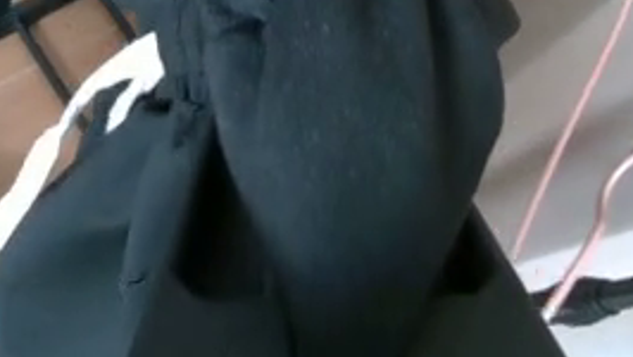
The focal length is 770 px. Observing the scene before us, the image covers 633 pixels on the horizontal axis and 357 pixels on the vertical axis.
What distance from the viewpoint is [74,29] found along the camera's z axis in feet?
4.330

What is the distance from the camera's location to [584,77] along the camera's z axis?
2.484 ft

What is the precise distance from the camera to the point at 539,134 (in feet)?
2.821

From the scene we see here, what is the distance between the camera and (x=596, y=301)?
570 millimetres

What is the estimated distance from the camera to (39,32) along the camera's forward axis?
1298 millimetres
